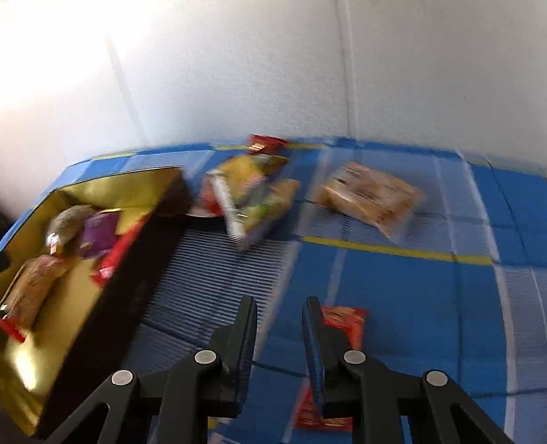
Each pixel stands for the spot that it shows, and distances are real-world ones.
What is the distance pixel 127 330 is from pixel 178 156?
11.76 inches

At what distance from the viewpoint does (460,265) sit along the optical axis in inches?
7.10

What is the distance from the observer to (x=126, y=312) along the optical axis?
182mm

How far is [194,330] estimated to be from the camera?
0.610 ft

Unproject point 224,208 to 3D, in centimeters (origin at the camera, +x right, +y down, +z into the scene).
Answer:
(-4.6, -1.3, 25.6)

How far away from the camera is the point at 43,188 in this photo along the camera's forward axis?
0.827m

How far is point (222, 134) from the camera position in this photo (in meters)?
0.440

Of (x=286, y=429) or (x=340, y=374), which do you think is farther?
(x=286, y=429)

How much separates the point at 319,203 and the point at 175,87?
32.5cm

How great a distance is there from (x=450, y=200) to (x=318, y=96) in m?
0.222

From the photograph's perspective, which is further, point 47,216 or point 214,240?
point 47,216

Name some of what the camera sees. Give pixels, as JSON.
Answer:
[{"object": "red packet", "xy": [345, 321]}, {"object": "blue checked tablecloth", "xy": [531, 321]}]

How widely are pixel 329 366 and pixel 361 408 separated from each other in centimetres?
1.6

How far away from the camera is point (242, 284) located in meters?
0.210

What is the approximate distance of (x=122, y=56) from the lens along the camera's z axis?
37.3cm

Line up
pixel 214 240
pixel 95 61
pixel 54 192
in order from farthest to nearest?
pixel 95 61 → pixel 54 192 → pixel 214 240

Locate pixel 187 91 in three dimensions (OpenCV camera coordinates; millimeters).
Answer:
(-140, -214, 399)

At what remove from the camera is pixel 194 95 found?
15.76 inches
